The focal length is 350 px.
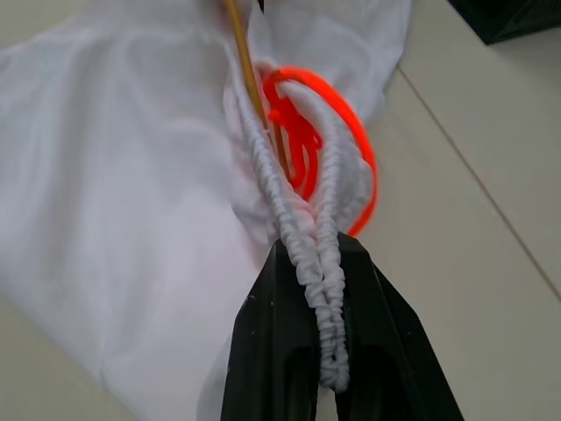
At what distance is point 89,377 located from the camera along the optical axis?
0.175 metres

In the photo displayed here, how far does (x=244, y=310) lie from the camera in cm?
6.4

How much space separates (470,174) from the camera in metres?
0.283

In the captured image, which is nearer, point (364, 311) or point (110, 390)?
point (364, 311)

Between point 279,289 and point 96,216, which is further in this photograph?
point 96,216

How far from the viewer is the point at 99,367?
177 mm

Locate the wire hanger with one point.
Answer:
(250, 79)

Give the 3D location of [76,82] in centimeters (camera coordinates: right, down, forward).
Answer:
(-13.2, -8.3, 22.3)

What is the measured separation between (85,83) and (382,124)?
218 mm

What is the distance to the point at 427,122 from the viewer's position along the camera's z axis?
293 mm

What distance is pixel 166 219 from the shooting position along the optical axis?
8.07 inches

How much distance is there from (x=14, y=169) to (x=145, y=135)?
3.03 inches

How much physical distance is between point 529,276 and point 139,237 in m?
0.278

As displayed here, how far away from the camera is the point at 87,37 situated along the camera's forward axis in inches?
9.28

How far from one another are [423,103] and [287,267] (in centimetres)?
28.6

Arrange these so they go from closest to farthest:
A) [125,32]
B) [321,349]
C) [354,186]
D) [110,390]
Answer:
[321,349], [354,186], [110,390], [125,32]

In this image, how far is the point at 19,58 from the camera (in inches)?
8.83

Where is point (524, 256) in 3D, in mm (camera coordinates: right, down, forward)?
(190, 36, 265)
